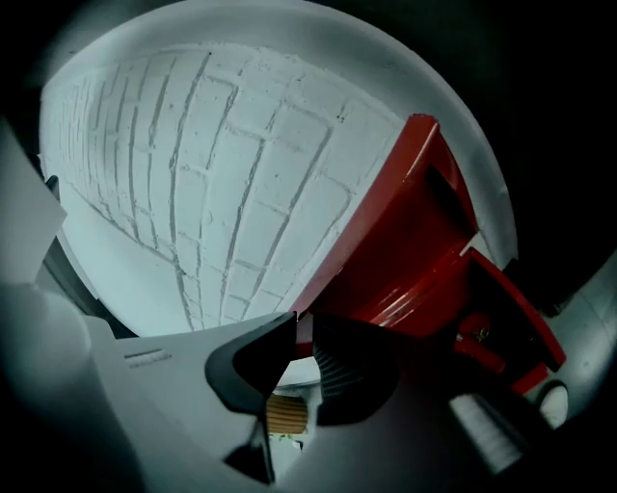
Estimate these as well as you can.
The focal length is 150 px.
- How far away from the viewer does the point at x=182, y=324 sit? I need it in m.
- 0.483 m.
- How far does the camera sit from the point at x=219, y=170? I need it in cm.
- 16.0 cm.
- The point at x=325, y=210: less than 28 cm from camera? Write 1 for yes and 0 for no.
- 1
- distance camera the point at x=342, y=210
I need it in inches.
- 7.3 in.
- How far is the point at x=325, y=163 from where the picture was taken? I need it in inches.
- 6.1 in.
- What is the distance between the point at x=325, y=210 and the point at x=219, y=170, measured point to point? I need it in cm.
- 15.0 cm.
